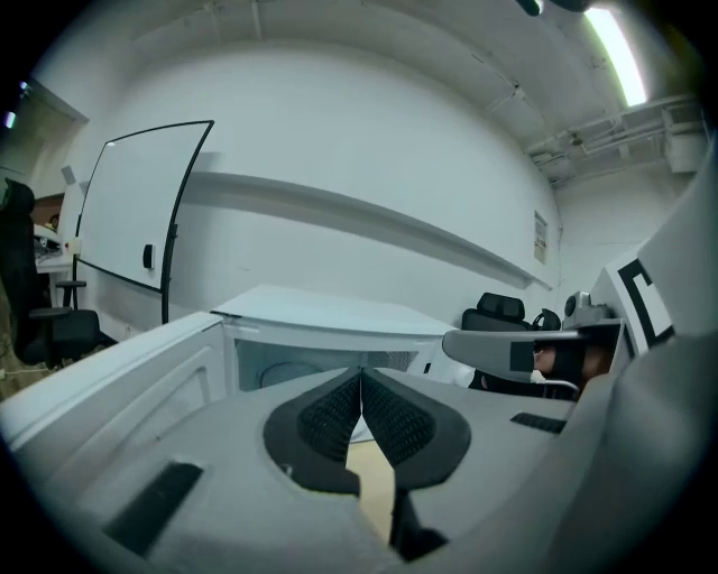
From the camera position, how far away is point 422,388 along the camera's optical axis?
0.074 m

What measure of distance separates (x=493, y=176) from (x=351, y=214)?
123.4 centimetres

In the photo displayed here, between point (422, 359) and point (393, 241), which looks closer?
point (422, 359)

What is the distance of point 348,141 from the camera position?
75.8cm

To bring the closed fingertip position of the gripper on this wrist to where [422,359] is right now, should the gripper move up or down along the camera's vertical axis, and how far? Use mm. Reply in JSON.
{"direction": "down", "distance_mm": 80}

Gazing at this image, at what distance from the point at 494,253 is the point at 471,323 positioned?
0.564m

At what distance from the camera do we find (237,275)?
82.8 cm

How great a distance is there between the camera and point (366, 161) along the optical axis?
2.597 feet

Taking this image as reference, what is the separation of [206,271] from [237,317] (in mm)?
961

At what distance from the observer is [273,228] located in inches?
33.39

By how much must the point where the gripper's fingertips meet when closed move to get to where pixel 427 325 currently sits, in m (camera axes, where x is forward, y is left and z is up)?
(0.198, -0.123, -0.025)

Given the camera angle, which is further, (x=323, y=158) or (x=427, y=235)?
(x=427, y=235)

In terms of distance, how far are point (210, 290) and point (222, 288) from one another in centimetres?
8.7

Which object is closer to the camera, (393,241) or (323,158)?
(323,158)

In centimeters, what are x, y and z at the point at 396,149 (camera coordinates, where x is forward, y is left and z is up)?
(82.2, -21.3, 79.4)

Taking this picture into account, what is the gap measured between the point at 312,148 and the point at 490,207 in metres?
1.284

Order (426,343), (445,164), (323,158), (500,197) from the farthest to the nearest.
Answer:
1. (500,197)
2. (445,164)
3. (323,158)
4. (426,343)

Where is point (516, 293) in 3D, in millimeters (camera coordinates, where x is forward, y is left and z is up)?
(1360, -1593, -83)

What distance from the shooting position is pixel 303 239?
0.893m

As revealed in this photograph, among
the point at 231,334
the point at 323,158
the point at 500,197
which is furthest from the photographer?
the point at 500,197

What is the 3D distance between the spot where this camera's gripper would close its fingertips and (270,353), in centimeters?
42.2

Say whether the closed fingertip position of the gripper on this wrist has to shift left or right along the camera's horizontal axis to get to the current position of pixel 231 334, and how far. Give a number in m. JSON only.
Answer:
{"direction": "left", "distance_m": 0.163}

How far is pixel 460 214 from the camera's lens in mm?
959

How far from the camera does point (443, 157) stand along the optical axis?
2.950 feet

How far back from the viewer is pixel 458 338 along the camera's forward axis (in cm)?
12.2

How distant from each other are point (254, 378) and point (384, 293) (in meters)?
0.826

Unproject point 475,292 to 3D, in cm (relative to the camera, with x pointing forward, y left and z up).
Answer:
(120.0, -91.8, -5.6)
